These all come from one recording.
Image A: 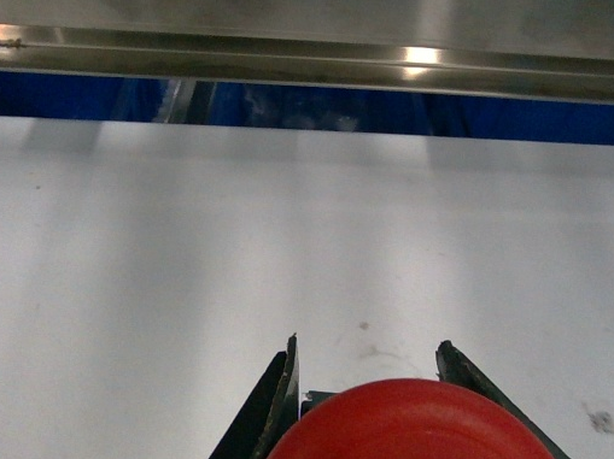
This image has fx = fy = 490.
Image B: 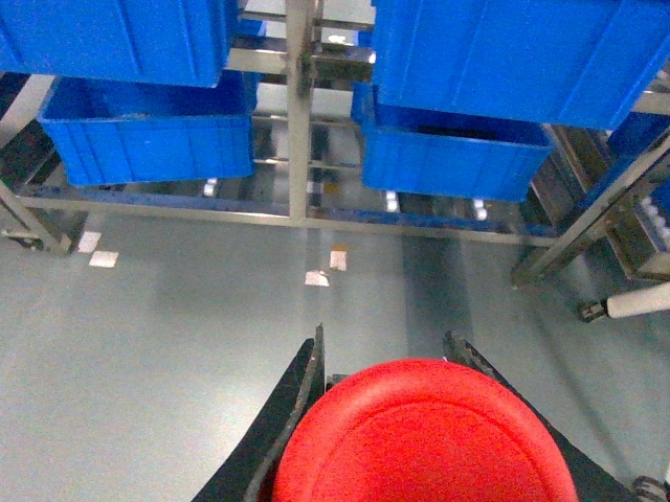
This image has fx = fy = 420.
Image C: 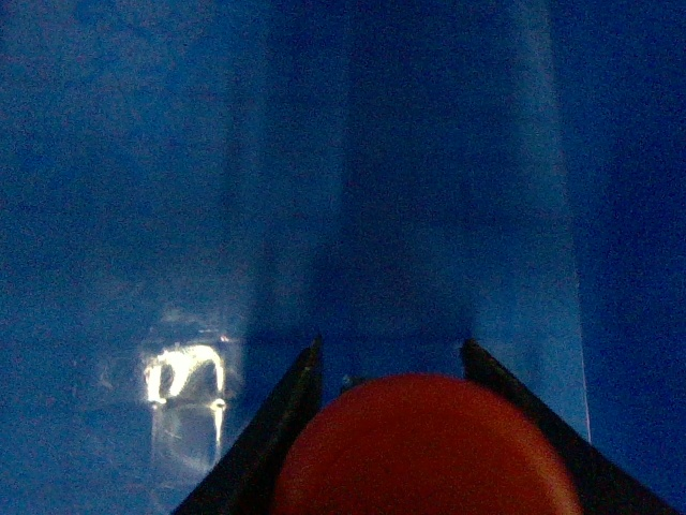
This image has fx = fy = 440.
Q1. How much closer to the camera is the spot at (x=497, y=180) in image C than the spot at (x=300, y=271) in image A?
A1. 13.0 centimetres

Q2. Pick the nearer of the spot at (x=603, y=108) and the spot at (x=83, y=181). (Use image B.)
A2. the spot at (x=603, y=108)

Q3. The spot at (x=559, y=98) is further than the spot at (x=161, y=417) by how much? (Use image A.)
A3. ~4.5 centimetres

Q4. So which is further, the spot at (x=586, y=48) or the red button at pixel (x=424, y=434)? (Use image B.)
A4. the spot at (x=586, y=48)

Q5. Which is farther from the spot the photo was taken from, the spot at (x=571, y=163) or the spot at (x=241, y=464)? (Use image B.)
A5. the spot at (x=571, y=163)

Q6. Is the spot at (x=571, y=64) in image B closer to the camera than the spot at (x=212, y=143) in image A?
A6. no

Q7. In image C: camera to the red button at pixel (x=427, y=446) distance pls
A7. ~6.0 centimetres

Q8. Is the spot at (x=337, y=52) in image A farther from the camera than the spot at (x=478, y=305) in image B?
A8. no

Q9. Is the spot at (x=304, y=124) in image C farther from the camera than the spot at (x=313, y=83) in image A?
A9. no

